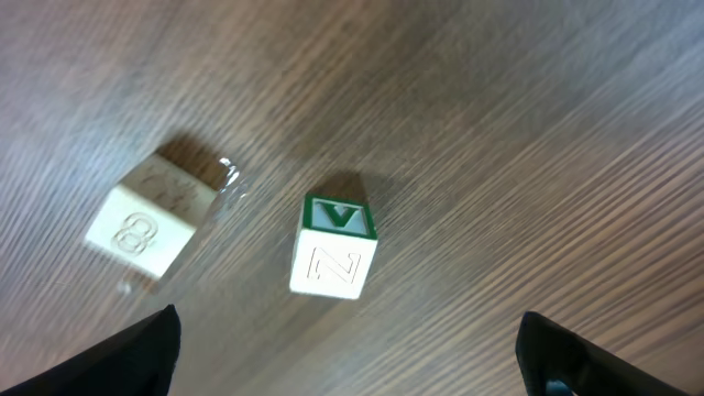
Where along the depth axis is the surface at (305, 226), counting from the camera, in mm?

133 mm

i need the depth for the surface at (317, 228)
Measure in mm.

133 mm

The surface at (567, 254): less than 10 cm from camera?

no

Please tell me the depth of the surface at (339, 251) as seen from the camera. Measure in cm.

13.6 cm

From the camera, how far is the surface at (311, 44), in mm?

131 mm

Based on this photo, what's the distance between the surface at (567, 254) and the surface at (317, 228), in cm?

13.6 cm

